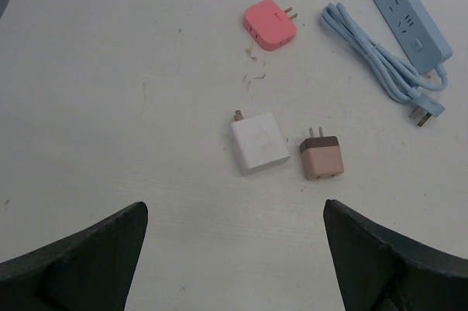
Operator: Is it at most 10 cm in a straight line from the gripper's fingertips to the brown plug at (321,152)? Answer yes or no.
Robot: no
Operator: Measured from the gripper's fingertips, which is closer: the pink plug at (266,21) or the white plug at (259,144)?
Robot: the white plug
